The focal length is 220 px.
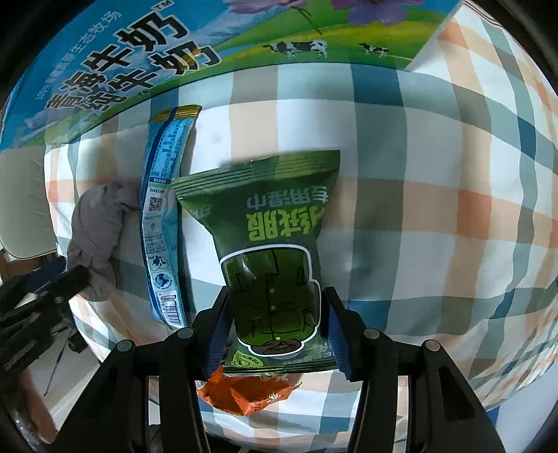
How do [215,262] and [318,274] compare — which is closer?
[318,274]

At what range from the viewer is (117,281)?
0.161 metres

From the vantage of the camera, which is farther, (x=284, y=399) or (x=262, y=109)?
(x=284, y=399)

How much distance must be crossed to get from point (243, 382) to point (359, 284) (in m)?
0.106

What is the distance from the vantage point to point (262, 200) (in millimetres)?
95

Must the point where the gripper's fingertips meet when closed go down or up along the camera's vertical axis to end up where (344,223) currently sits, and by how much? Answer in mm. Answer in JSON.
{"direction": "up", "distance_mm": 43}

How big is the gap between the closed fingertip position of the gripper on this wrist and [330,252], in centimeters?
4.2

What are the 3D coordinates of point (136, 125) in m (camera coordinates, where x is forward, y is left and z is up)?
(0.118, 0.104, 0.082)

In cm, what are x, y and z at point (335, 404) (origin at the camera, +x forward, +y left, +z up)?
(14.8, -5.4, -15.6)

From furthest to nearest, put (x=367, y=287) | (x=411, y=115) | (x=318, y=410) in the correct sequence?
(x=318, y=410) > (x=367, y=287) > (x=411, y=115)

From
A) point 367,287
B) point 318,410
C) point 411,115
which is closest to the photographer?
point 411,115

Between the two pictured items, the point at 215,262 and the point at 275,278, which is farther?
the point at 215,262

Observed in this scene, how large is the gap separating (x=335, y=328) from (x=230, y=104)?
127 mm

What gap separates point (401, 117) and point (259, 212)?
90 millimetres

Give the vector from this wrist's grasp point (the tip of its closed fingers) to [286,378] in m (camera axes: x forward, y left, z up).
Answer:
(0.007, -0.006, -0.070)

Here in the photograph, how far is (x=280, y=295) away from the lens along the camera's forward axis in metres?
0.094

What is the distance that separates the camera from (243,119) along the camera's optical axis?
0.344 feet

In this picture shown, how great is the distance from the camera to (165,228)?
130 millimetres

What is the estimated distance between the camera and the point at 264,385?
0.128m

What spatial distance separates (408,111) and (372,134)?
2.7 centimetres

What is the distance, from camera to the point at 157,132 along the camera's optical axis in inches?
4.50

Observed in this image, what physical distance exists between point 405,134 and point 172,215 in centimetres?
14.7

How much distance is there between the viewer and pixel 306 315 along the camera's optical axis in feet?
0.309

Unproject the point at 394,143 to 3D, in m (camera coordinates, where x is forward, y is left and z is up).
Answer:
(0.092, -0.061, 0.048)

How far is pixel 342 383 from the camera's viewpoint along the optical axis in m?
0.139

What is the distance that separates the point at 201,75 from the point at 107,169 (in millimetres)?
112

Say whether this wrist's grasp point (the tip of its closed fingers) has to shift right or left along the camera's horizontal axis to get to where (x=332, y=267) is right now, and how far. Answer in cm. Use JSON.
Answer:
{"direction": "right", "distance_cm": 3.0}
